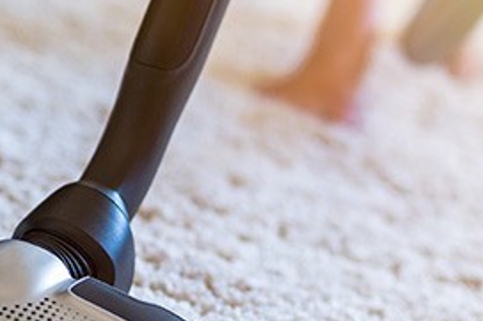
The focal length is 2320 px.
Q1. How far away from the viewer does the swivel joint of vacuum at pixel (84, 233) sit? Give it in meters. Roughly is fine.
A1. 1.2 m

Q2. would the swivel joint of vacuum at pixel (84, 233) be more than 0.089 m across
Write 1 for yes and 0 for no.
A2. 0

